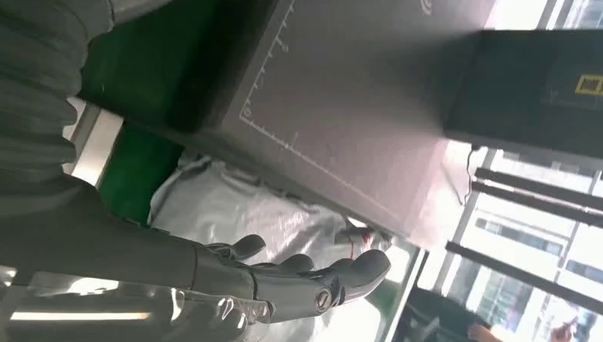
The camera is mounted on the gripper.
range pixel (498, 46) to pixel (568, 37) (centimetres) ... 7.0
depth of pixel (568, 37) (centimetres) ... 38.5
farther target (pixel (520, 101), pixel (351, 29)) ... pixel (520, 101)
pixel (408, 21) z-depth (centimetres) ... 29.4
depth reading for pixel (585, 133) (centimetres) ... 35.0
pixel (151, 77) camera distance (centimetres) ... 18.2
